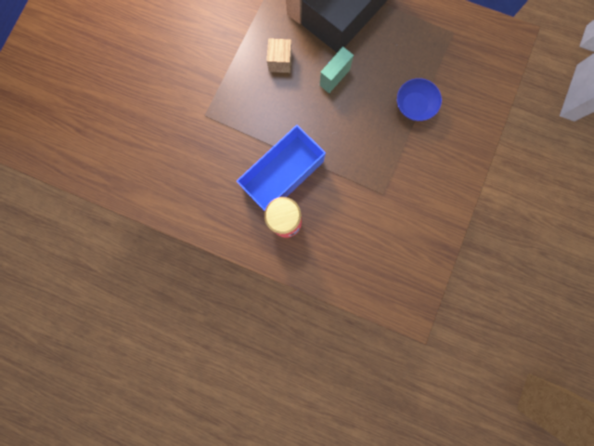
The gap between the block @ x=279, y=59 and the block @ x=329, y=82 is 0.074 m.
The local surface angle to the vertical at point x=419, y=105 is 90°.
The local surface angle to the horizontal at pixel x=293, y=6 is 90°.
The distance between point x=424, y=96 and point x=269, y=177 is 0.391 m.
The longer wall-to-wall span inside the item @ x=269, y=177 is 0.166 m.
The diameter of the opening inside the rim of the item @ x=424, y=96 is 0.092 m.
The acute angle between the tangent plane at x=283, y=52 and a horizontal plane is 0°.
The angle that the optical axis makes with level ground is 84°.
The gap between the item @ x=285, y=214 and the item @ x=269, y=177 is 0.007 m.
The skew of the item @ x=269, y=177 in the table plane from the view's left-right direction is 44°.
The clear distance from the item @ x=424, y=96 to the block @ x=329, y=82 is 0.120 m.
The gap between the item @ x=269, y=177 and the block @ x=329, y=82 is 0.123 m.
